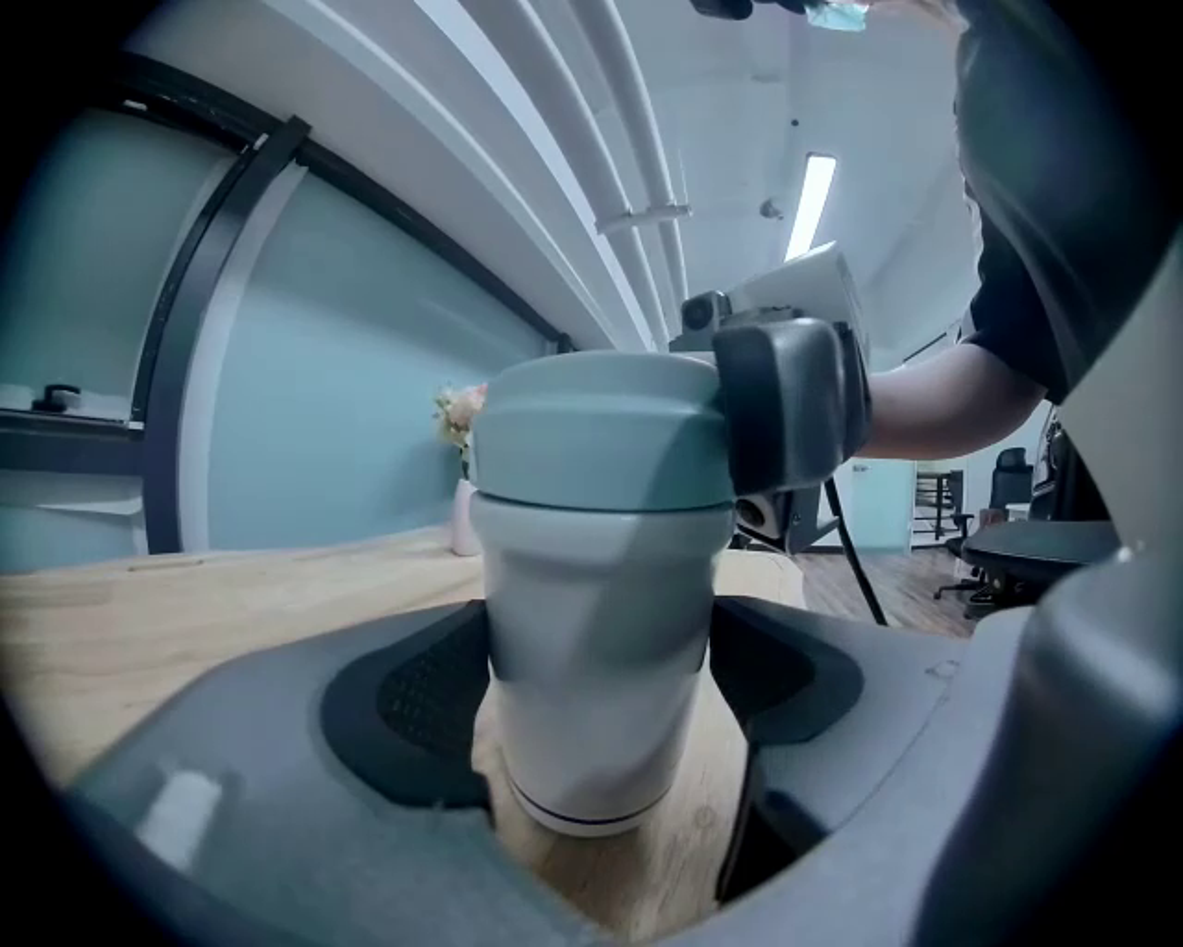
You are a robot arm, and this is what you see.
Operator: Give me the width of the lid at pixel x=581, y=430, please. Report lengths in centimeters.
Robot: Around 2.7 centimeters
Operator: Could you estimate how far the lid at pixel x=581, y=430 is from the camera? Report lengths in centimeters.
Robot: Around 4.4 centimeters
